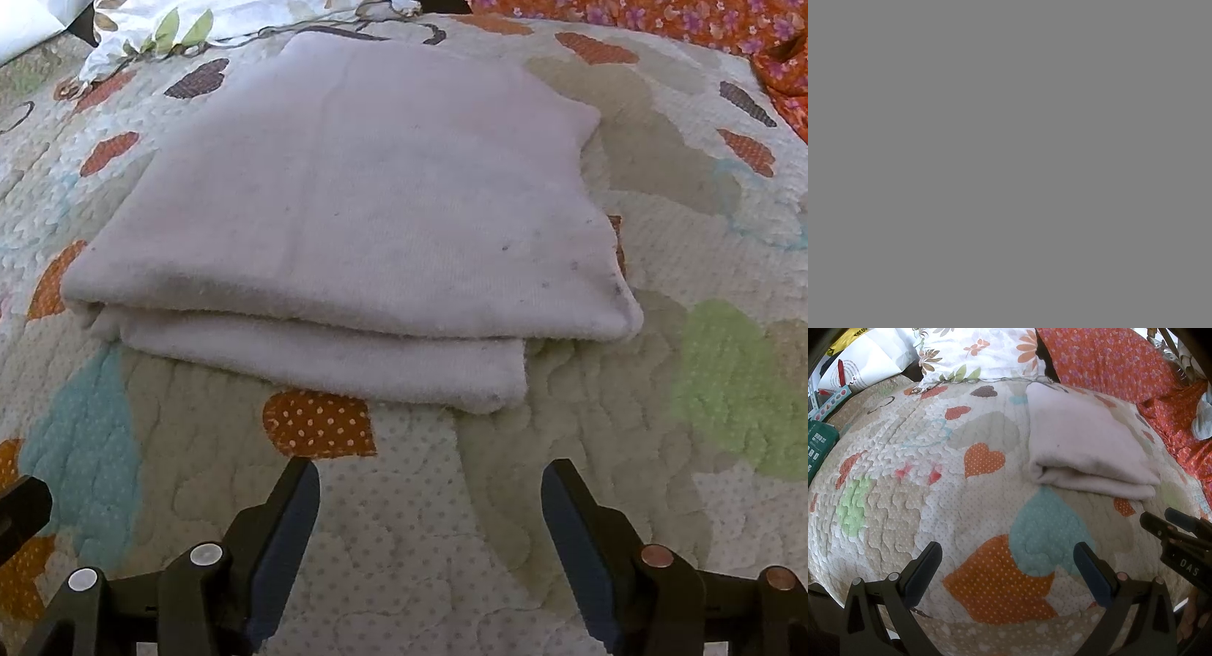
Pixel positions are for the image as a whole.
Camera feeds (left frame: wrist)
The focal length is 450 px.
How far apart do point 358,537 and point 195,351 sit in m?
0.094

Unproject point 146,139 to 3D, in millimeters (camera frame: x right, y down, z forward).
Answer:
(-218, -160, 311)

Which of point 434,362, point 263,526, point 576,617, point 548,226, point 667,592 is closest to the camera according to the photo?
point 667,592

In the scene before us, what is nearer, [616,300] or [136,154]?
[616,300]

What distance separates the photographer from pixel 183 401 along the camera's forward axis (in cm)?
15.9

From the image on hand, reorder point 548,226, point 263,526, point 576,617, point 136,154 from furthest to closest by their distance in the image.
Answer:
point 136,154 → point 548,226 → point 576,617 → point 263,526

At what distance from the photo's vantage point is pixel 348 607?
0.115 m

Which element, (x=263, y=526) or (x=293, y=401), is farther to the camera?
(x=293, y=401)

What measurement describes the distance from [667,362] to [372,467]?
125mm

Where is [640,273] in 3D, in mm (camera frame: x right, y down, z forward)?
(115, -28, 197)

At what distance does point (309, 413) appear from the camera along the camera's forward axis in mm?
155

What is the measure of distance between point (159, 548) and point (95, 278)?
10.4 centimetres

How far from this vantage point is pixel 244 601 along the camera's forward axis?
0.063 m

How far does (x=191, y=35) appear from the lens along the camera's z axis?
399mm

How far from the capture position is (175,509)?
134mm

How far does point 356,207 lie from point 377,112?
7.2 cm

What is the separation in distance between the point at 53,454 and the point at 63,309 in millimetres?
90

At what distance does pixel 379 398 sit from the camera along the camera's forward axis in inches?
5.97

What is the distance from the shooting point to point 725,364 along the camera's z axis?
0.163 m

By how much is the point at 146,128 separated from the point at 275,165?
25.5 centimetres

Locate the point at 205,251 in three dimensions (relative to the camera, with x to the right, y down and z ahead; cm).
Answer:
(-7.2, -2.8, 15.1)

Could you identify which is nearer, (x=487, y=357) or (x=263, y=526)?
(x=263, y=526)

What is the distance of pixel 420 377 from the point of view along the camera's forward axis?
14.8cm
